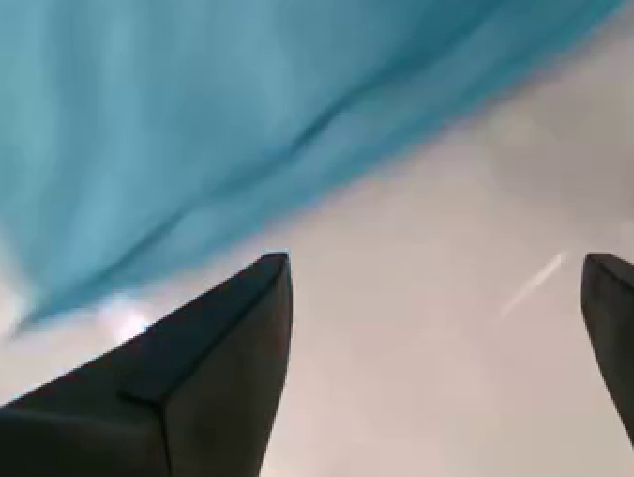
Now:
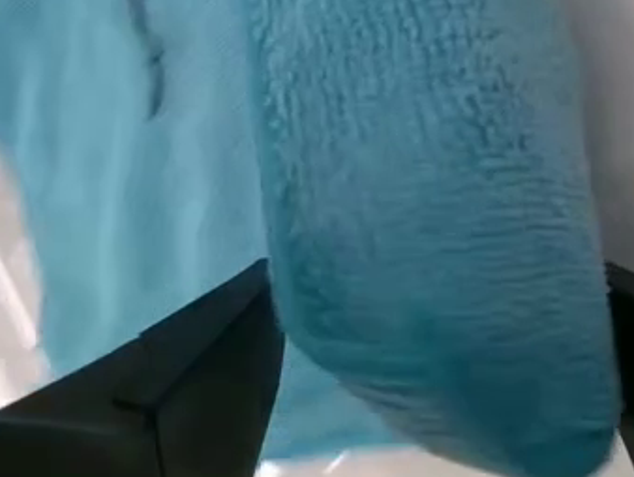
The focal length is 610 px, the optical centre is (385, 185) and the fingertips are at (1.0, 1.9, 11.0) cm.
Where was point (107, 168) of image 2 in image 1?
[20, 9]
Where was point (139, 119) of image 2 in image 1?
out of view
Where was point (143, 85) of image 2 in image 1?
out of view
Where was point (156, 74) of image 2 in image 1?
out of view
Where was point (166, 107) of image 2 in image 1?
out of view
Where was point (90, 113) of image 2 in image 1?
out of view
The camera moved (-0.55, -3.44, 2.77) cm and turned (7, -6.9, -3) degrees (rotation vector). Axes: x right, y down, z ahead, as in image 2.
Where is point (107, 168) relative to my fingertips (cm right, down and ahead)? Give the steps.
In image 1: (20, 9)
Lens distortion: small
Without the rotation = (20, 9) rotated by (-7, 6.9, 3) degrees = (129, 80)
Disparity in y = 80 - 168 = -88 px
Pixels from centre = 80 - 185 = -105 px
Depth = (focal length * move down - pixels from centre * move ahead) / disparity = (610 * (-3.44) - (-105) * 2.77) / (-88) = (-2098.4 - (-290.85)) / (-88) = -1807.55 / (-88) = 20.5 cm
Right of the camera = (x - centre x) * depth / focal length = (107 - 385) * 20.5 / 610 = -9.3 cm
Down from the camera = (y - centre y) * depth / focal length = (168 - 185) * 20.5 / 610 = -0.6 cm
From the fingertips = (right, down, depth) - fingertips = (-9.3, -0.6, 20.5) - (1.0, 1.9, 11.0) = (-10.3, -2.5, 9.5) cm
If I closed now, would that point be between the fingertips? no
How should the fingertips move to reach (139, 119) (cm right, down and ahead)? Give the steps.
In image 1: out of view, so can't triangulate
Depth by eye: about 19.0 cm
Right of the camera = (x - centre x) * depth / focal length = (139 - 385) * 19.0 / 610 = -7.7 cm
Down from the camera = (y - centre y) * depth / focal length = (119 - 185) * 19.0 / 610 = -2.1 cm
From the fingertips = (right, down, depth) - fingertips = (-7.7, -2.1, 19.0) - (1.0, 1.9, 11.0) = (-8.7, -4.0, 8.0) cm
If I closed now, would that point be between the fingertips? no
